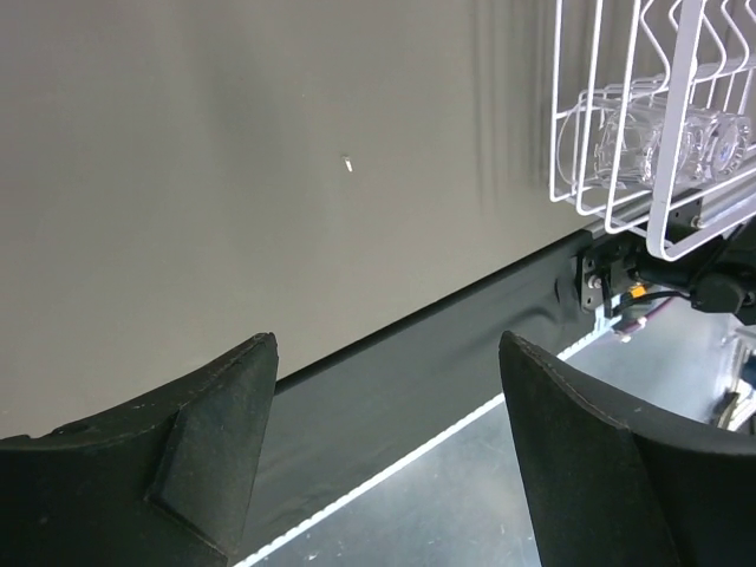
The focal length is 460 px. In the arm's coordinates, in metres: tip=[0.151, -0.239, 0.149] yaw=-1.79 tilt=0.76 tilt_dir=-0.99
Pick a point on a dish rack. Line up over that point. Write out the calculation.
Dish rack: at (686, 52)
Spot straight below the gripper: (254, 247)
Gap right in the picture ≈ 0.187 m
Gap up in the picture ≈ 0.097 m
Picture right, in the arm's axes = (cos(yaw), sin(yaw)) = (cos(-1.79), sin(-1.79)) = (-0.217, -0.976)
Picture up, in the arm's axes = (-sin(yaw), cos(yaw)) = (0.976, -0.217)
Move = gap right * picture right + gap up * picture up = 0.187 * (-0.217, -0.976) + 0.097 * (0.976, -0.217) = (0.054, -0.204) m
New position = tip + move = (0.151, -0.239) + (0.054, -0.204) = (0.205, -0.443) m
Length of the move = sqrt(0.054^2 + (-0.204)^2) = 0.211 m
Lined up before the move (within 0.02 m)? 0.211 >= 0.02, so no
